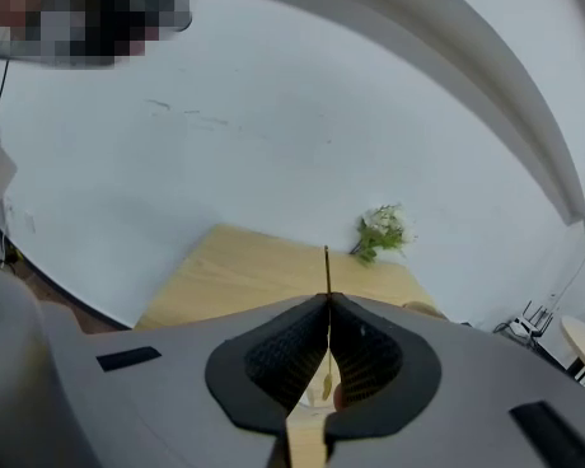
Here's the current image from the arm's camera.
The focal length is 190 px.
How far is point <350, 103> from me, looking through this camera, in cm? 39.7 centimetres
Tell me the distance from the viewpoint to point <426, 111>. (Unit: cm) 39.5 centimetres
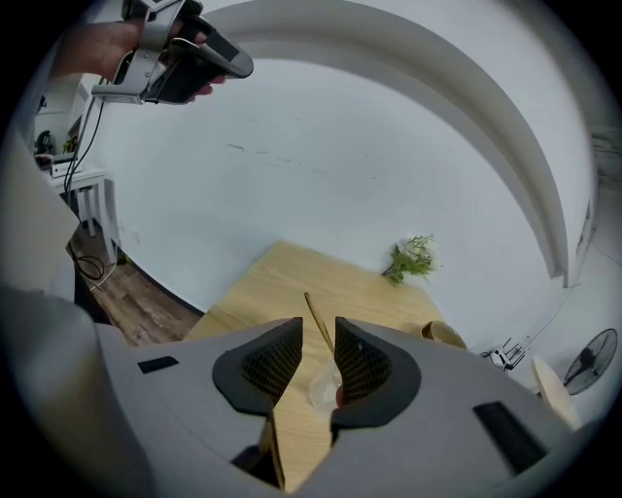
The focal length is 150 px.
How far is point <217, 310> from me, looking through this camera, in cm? 23.1 centimetres
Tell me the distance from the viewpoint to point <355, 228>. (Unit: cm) 46.5 centimetres
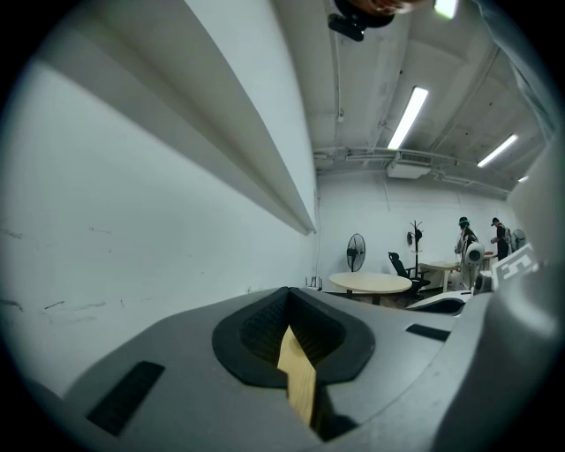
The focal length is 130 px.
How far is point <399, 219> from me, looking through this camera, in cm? 280.5 centimetres
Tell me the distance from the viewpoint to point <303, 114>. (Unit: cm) 131.2 centimetres
